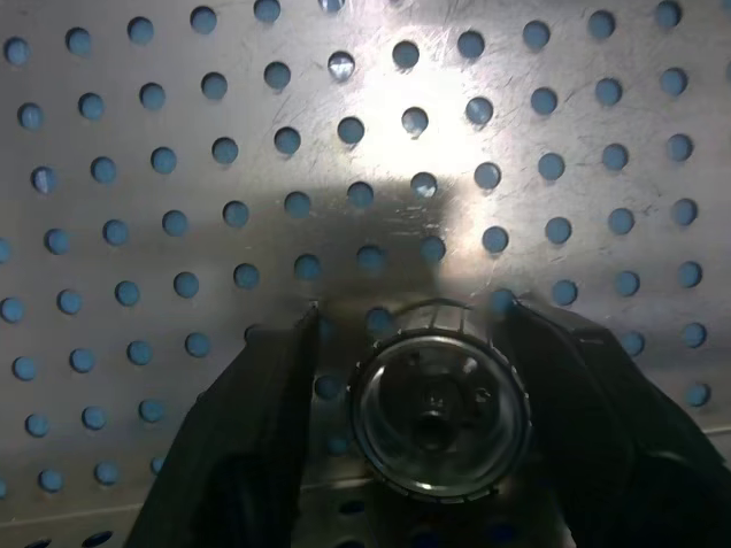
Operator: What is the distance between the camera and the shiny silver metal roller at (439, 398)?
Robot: ~9.0 cm
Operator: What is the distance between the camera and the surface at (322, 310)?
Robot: ~11.0 cm
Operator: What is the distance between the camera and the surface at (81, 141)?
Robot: ~10.8 cm
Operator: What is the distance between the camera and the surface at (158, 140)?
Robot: ~10.8 cm
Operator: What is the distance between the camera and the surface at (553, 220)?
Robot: ~10.7 cm
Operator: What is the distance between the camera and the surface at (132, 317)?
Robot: ~11.1 cm
